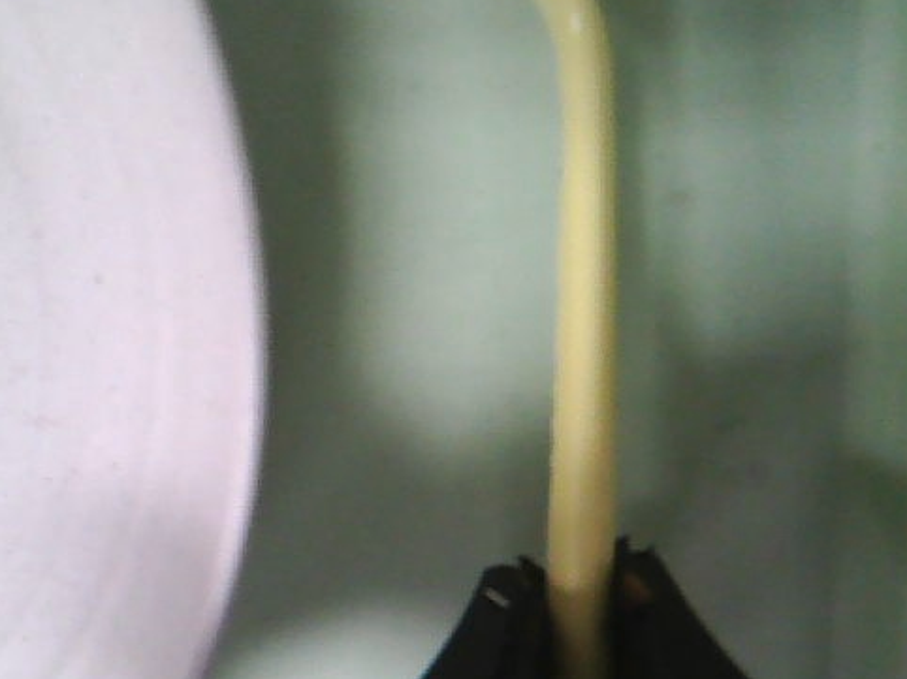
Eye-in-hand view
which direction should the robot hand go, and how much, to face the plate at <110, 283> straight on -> 6cm left, 4cm up.
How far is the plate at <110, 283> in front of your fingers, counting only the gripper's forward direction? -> Approximately 2cm.
